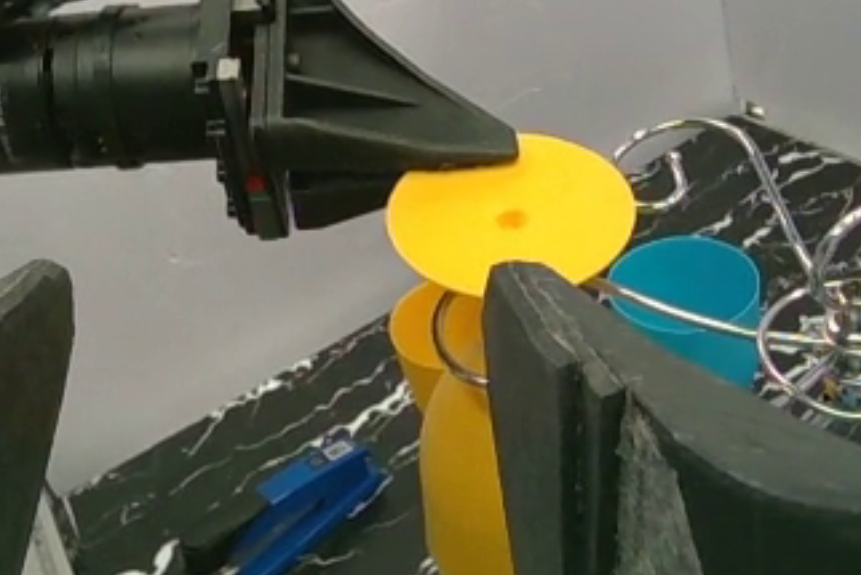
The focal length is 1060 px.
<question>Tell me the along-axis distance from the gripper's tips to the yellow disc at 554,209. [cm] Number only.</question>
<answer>10.7</answer>
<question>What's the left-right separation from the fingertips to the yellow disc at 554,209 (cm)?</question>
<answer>right: 7.7</answer>
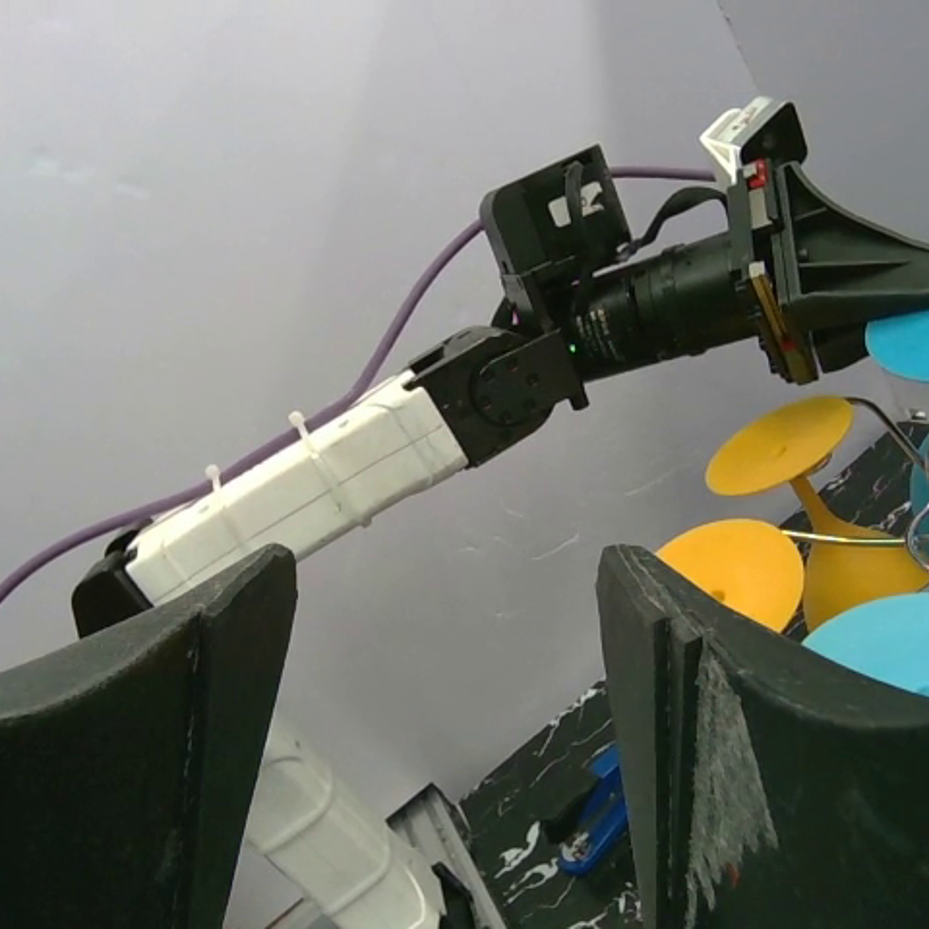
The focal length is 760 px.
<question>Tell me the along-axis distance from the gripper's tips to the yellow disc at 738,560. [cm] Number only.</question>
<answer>8.2</answer>
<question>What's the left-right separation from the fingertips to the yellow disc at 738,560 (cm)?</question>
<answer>right: 11.0</answer>
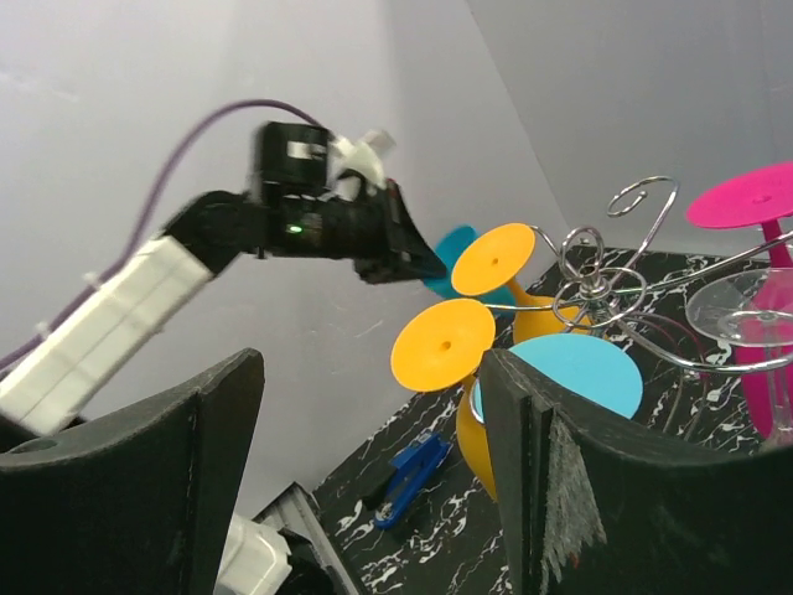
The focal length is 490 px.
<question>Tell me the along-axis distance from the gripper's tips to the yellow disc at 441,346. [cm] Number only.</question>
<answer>10.0</answer>
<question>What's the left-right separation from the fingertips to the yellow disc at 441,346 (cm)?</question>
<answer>right: 3.9</answer>
